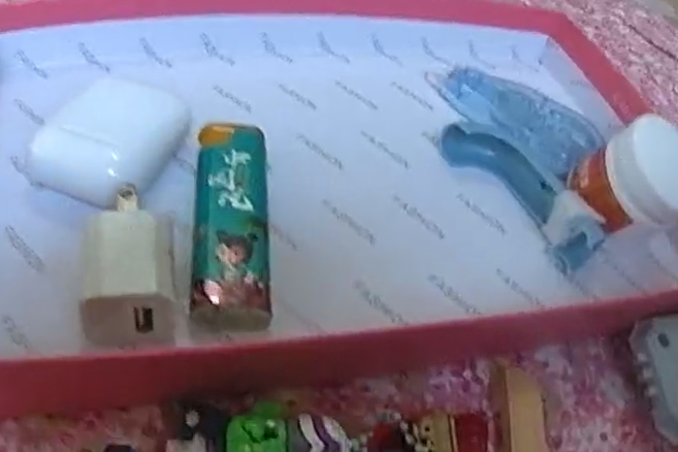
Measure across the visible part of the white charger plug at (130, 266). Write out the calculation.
Actual span ≈ 2.4 cm
Opposite edges: (82, 266), (172, 266)
Span in pixels = 172 − 82 = 90 px
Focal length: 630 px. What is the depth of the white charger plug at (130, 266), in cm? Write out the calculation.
Distance from the camera = focal length × actual span / span in pixels = 630 × 2.4 / 90 = 16.8 cm
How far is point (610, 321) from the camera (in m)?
0.176
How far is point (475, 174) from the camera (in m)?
0.232
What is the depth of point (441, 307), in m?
0.194
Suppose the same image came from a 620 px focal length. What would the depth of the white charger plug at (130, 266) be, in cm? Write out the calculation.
Distance from the camera = focal length × actual span / span in pixels = 620 × 2.4 / 90 = 16.5 cm
